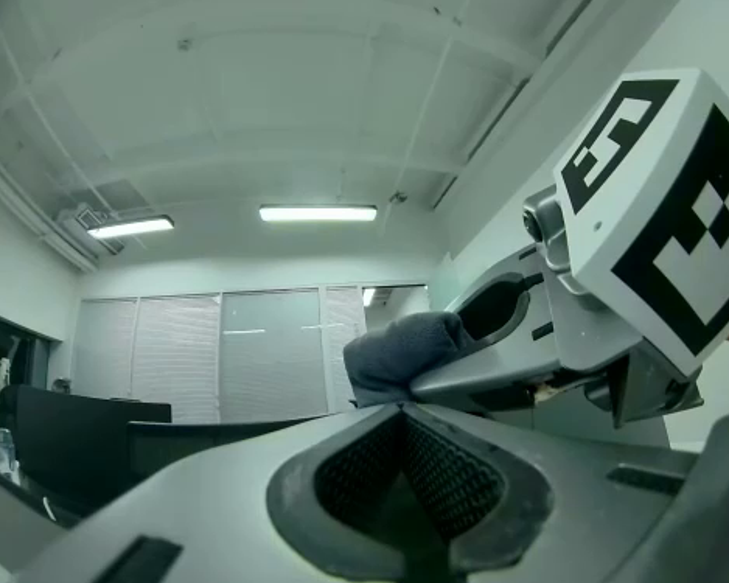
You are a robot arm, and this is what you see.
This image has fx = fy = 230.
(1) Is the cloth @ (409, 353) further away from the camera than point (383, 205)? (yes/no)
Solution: No.
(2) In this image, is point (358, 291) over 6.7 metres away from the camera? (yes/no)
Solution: No.
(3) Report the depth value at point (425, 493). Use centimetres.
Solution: 7.8
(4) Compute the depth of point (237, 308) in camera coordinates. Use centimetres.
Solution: 259.9
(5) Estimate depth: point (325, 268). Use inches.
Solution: 115.4
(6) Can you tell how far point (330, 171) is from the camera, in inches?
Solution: 108.2
